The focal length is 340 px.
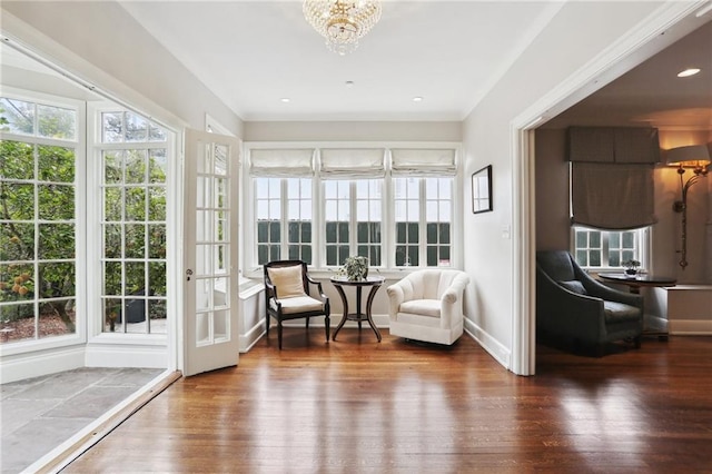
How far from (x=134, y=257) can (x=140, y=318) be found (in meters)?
0.60

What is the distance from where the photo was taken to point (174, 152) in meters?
3.01

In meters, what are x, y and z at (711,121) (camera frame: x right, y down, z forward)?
(4.48, -1.45, 4.27)

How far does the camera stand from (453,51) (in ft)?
9.71

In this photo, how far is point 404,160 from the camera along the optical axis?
457cm

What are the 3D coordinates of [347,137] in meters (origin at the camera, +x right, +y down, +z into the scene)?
(-0.11, -1.35, 4.59)

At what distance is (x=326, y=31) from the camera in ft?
7.21

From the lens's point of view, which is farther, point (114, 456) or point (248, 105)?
point (248, 105)

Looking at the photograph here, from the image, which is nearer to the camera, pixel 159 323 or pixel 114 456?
pixel 114 456

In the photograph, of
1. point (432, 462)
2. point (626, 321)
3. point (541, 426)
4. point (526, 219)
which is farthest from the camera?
point (626, 321)

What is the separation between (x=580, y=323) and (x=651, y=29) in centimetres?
285

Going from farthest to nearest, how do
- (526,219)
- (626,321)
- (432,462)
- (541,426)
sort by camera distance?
(626,321)
(526,219)
(541,426)
(432,462)

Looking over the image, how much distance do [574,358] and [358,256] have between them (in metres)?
2.63

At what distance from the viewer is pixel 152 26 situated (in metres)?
2.53

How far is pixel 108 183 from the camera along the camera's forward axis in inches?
129

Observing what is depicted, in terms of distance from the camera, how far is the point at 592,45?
2.04 m

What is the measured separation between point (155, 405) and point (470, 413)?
7.45 ft

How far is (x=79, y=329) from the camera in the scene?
10.6 ft

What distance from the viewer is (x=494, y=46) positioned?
2875mm

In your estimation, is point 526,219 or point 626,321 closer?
point 526,219

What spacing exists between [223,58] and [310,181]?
6.31 feet

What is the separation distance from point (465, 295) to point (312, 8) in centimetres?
362

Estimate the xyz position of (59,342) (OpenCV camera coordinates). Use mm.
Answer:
(-2734, 969, 3125)
